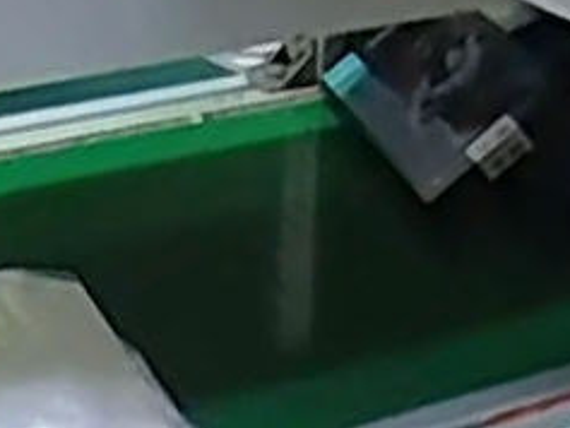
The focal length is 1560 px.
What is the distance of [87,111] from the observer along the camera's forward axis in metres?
0.974

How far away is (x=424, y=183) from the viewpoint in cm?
82.2

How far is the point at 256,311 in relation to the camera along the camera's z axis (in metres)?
1.097

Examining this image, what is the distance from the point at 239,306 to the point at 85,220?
153 millimetres

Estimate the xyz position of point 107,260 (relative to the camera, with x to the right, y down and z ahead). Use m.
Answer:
(-0.135, 0.036, 1.182)

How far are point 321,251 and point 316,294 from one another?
3.9 cm

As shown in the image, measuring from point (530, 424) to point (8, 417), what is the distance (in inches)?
8.74

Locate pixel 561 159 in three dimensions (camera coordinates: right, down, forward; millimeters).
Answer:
(152, -30, 868)

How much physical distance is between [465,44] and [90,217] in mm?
415

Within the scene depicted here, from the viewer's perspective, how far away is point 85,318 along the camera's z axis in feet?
2.174

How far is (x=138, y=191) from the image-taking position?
3.717 ft

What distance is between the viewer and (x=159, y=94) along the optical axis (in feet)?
3.185

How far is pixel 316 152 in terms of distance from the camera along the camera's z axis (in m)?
0.977

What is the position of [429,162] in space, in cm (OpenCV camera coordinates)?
(7.6, -2.7, 82.9)

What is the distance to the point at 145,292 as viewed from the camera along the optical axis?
117.0 centimetres

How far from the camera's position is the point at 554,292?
90.7cm

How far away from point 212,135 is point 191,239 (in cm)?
22.1

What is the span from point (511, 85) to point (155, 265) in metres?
0.400
